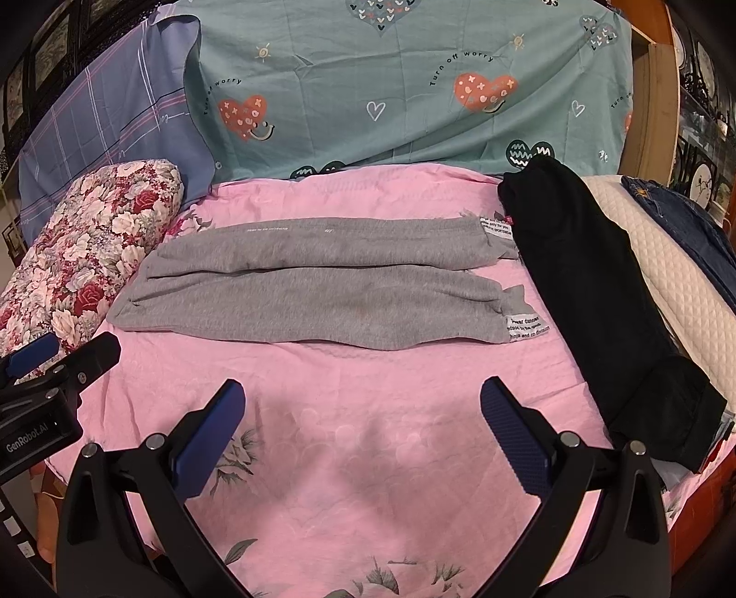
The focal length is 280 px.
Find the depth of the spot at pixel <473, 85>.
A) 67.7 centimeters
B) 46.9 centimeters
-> B)
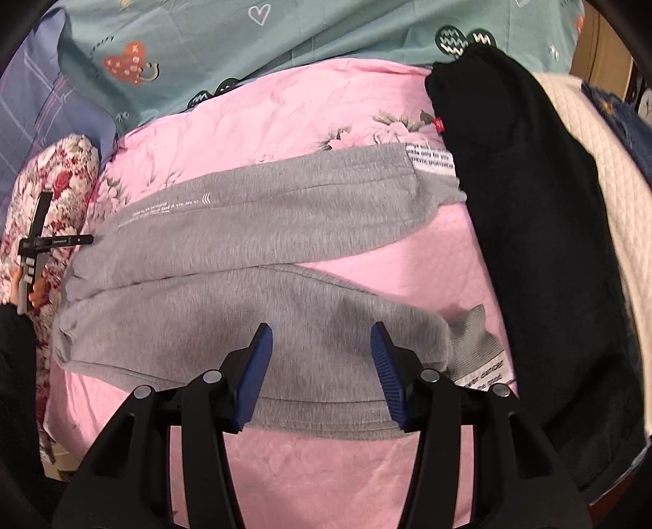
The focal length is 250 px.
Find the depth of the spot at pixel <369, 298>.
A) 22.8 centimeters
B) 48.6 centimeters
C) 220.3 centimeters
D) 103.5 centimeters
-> A)
